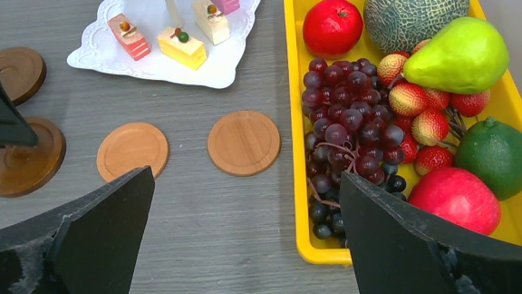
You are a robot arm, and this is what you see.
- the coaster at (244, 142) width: 8.8 centimeters.
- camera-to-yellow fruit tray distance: 36.3 centimeters.
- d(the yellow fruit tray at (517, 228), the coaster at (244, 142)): 30.6 centimeters.
